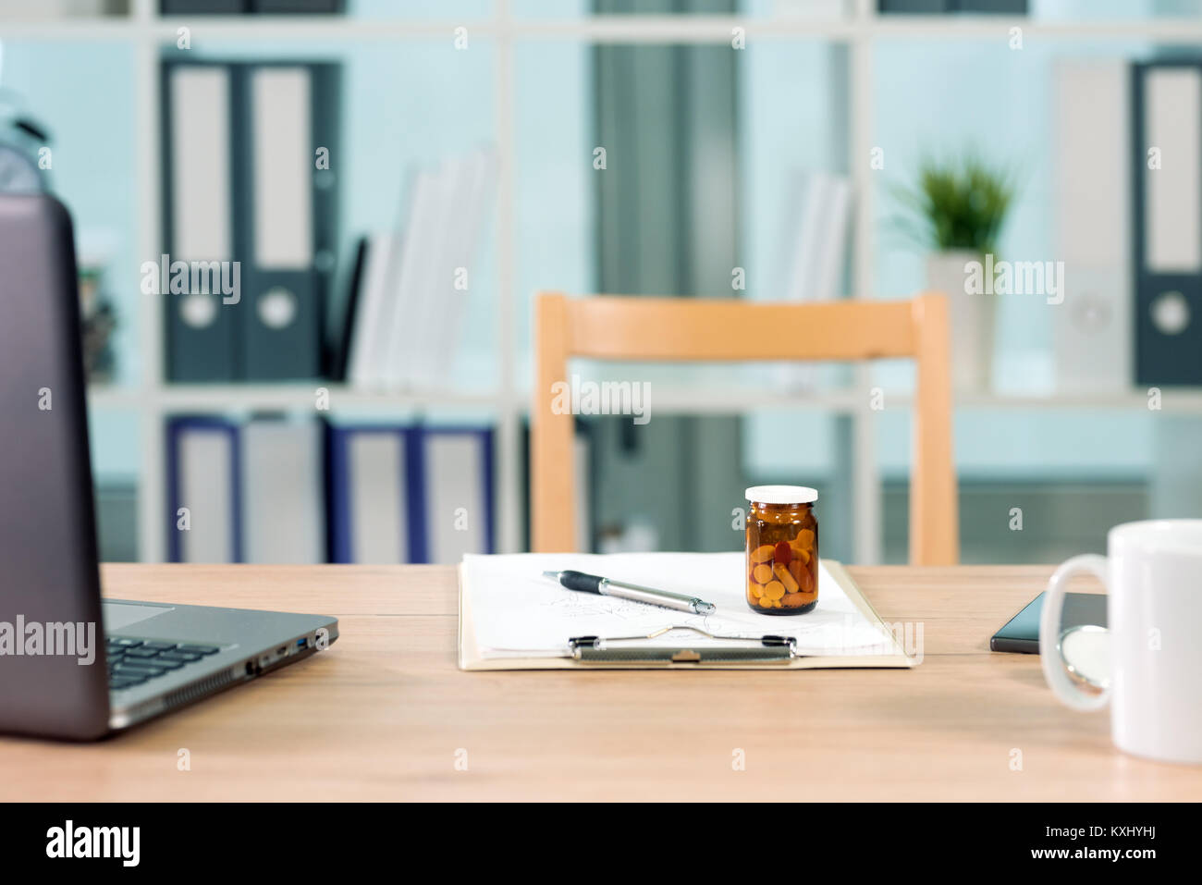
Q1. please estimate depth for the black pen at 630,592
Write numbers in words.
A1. One hundred five centimetres.

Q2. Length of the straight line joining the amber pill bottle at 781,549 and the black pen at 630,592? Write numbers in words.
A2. Nine centimetres.

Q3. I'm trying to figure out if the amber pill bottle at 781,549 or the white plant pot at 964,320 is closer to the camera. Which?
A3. The amber pill bottle.

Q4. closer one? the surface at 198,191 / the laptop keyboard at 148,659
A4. The laptop keyboard at 148,659.

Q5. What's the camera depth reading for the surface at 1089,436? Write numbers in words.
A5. Two hundred thirty-five centimetres.

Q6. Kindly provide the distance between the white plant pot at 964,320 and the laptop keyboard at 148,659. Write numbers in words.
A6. One hundred twenty-eight centimetres.

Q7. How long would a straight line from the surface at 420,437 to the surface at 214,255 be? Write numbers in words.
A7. Twenty-nine centimetres.

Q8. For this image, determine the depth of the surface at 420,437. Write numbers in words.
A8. One hundred ninety-six centimetres.

